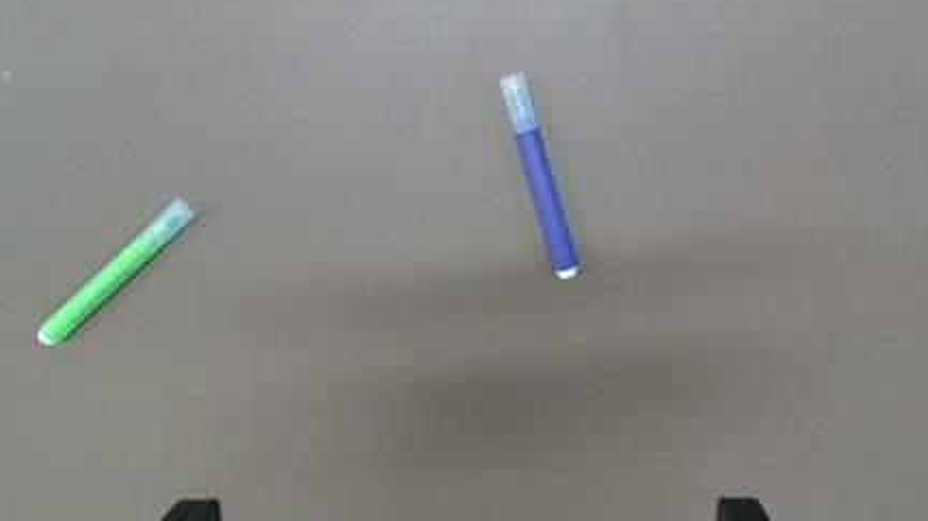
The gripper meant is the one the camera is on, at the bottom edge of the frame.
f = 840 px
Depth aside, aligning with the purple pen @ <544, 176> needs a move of 0.9 inches to the right and 1.8 inches up.
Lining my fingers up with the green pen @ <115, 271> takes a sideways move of 9.9 inches to the left.
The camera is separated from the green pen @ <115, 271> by 21.1 inches.
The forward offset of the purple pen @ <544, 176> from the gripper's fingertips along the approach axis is 14.3 inches.
